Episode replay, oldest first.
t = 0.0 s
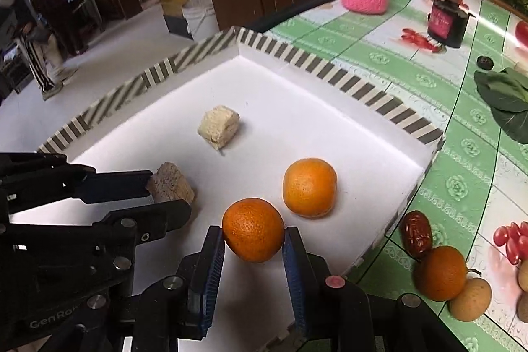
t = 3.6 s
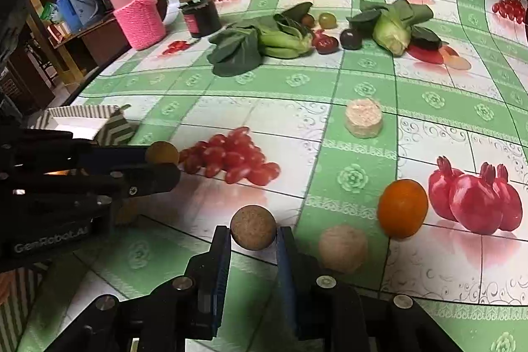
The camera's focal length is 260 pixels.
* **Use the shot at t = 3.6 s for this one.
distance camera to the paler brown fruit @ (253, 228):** 117 millimetres
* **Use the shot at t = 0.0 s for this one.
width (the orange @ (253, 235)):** 31 millimetres
